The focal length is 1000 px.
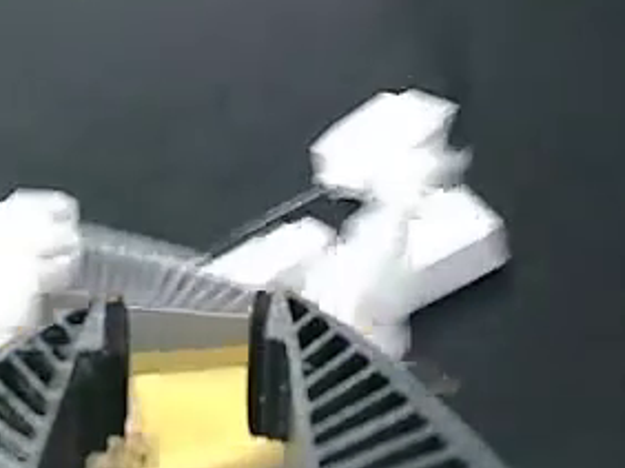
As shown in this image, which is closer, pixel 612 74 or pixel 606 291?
pixel 606 291

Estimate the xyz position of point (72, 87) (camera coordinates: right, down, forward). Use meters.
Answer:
(-0.120, -0.073, 0.490)

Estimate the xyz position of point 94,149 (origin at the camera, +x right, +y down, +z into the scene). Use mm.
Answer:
(-99, -38, 448)

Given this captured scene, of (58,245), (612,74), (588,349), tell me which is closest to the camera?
(58,245)

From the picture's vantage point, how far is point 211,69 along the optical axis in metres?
0.467

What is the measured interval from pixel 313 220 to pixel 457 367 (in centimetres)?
8.6

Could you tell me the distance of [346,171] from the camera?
390 millimetres

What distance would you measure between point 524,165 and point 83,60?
0.792 feet

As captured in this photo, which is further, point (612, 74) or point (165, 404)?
point (612, 74)

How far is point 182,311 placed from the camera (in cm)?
19.9

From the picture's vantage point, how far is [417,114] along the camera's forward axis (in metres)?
0.402

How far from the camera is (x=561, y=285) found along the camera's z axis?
0.332 m

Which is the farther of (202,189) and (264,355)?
(202,189)

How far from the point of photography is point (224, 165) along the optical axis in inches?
16.38

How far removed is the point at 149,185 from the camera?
421 mm

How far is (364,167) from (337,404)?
0.288 meters

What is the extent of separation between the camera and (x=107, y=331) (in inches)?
4.83

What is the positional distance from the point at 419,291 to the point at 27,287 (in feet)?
0.606

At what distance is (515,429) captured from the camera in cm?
30.2

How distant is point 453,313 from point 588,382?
47mm

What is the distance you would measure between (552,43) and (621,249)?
11.2 cm

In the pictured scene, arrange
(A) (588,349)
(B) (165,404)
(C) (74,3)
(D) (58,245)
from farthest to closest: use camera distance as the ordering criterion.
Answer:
(C) (74,3), (A) (588,349), (D) (58,245), (B) (165,404)

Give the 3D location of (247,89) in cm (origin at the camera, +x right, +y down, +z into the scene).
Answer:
(-2.9, -6.4, 44.8)
